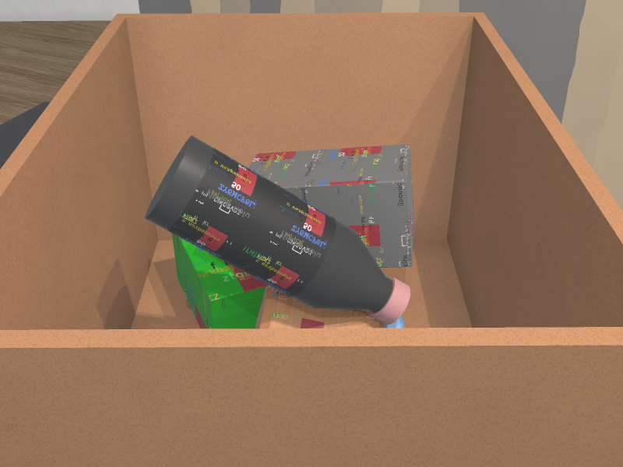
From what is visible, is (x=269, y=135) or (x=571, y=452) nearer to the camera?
(x=571, y=452)

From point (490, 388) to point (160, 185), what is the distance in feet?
0.868

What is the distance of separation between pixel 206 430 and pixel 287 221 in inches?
7.04

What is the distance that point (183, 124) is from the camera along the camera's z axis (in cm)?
63.1

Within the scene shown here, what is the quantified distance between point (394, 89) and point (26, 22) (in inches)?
123.36

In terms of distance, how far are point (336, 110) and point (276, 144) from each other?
62 millimetres

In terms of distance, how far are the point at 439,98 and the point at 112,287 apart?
0.314 meters

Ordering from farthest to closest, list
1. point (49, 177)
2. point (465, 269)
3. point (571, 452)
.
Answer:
point (465, 269) > point (49, 177) > point (571, 452)

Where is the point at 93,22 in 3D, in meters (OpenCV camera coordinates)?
(-0.995, -0.963, 3.285)

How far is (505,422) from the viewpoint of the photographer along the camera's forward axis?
0.276 meters

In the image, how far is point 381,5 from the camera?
0.983 m

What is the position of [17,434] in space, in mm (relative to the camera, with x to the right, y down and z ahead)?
(-114, 78, 278)

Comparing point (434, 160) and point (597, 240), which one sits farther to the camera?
point (434, 160)

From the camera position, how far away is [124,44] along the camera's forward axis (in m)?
0.573

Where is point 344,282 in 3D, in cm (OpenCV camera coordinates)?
(2.1, 3.1, 44.6)

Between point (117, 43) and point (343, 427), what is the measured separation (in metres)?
0.390

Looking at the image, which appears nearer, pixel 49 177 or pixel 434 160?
pixel 49 177

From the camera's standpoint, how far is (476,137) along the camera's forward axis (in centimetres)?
57.4

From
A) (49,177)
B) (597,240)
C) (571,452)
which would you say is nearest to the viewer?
(571,452)

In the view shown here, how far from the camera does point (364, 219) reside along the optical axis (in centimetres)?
50.1

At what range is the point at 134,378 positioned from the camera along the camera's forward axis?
26.2cm

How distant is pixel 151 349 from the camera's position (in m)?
0.254

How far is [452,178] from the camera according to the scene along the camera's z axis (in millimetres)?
663
